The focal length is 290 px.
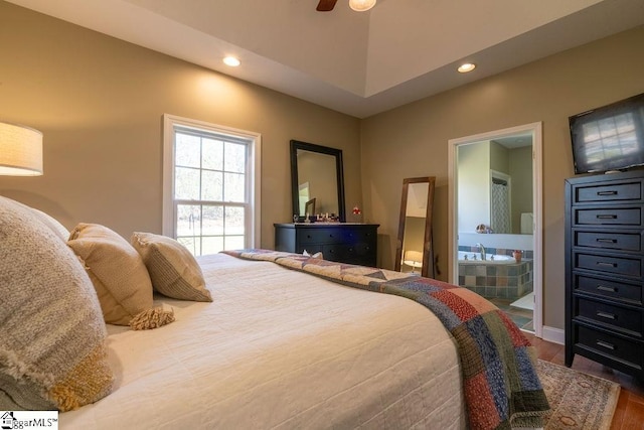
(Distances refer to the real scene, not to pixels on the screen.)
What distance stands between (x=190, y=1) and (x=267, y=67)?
0.81 m

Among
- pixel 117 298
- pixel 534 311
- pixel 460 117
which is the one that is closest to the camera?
pixel 117 298

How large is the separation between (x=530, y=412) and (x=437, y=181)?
2.70m

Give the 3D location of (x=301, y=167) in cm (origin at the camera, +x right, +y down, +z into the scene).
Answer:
(-26, -59, 356)

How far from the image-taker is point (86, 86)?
227 cm

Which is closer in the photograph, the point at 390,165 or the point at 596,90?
the point at 596,90

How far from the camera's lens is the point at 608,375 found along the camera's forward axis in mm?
2004

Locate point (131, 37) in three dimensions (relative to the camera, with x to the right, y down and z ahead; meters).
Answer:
(-1.60, -1.49, 2.40)

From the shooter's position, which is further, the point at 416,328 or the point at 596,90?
the point at 596,90

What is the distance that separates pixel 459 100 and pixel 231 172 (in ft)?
8.84

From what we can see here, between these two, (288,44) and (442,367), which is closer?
(442,367)

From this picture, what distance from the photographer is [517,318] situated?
3250 millimetres

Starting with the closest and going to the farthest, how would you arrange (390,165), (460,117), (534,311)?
(534,311), (460,117), (390,165)

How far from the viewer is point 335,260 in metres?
3.36

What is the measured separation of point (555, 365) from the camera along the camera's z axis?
215cm

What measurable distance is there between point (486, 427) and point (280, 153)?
303 centimetres

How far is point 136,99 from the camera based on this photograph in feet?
8.15

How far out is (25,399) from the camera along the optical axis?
0.48 meters

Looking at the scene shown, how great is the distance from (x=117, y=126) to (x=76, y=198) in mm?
666

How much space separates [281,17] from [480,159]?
4.60 metres

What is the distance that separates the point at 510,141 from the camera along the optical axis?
18.1 feet

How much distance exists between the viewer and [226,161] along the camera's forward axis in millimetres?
3117

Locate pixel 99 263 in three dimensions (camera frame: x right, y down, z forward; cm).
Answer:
(-69, 15, 88)
